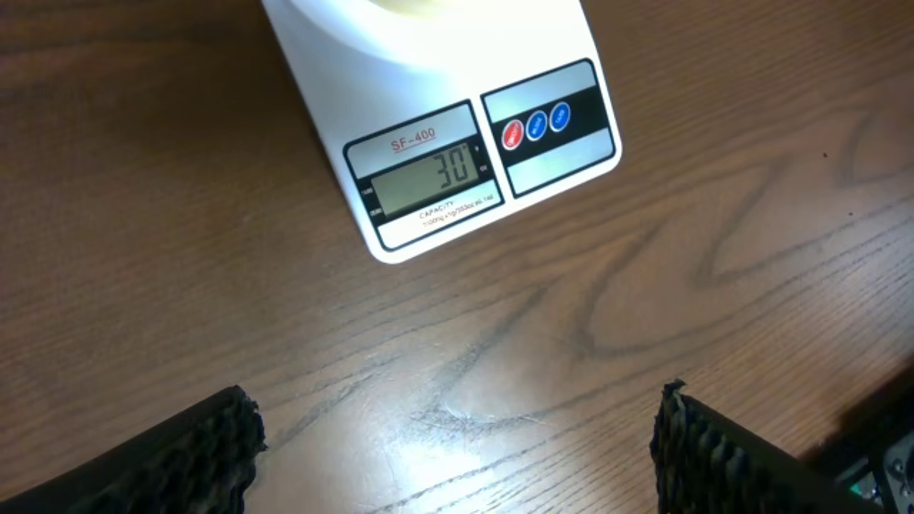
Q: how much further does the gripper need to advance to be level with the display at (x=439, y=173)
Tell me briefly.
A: About 153 mm.
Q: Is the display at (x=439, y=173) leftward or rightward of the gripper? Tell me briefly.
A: Left for the display at (x=439, y=173).
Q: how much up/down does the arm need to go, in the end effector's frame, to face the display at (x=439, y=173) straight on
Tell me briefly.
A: About 8 mm up.
